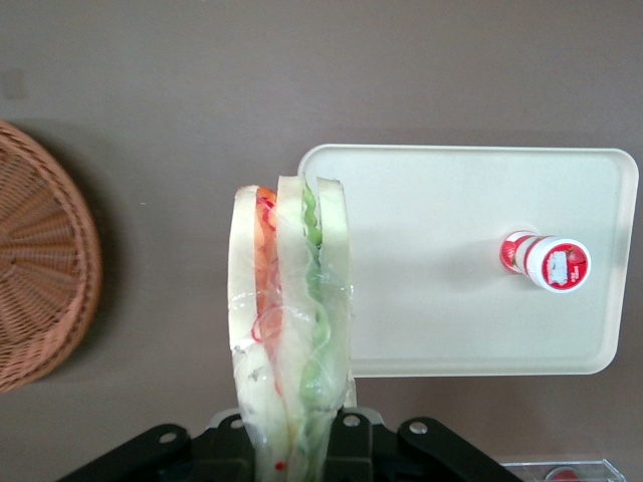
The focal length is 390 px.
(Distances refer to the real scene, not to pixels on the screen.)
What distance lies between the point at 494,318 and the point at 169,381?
391 mm

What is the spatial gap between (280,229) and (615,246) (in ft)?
1.49

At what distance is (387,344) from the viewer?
0.46 meters

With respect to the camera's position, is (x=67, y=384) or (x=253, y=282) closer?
(x=253, y=282)

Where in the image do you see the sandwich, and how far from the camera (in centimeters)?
(292, 330), 12.8 centimeters

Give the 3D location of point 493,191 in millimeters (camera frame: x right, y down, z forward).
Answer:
(188, -62, 432)

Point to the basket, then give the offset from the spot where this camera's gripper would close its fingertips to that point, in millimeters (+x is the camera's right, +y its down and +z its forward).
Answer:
(46, 261), offset (-289, -36, 257)

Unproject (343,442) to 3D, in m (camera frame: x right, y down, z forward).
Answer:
(0.005, 0.051, 0.102)

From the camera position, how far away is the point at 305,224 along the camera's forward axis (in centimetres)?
16.2

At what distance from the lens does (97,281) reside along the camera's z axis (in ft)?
1.25

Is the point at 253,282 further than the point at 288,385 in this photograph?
Yes

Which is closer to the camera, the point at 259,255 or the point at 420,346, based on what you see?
the point at 259,255

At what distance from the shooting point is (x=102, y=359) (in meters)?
0.45

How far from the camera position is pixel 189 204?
0.43m

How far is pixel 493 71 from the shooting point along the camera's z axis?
0.41m

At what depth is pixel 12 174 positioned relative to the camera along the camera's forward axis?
0.40m

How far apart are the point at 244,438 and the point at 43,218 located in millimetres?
419

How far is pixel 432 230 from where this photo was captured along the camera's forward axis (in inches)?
17.20

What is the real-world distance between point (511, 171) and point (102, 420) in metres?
0.56
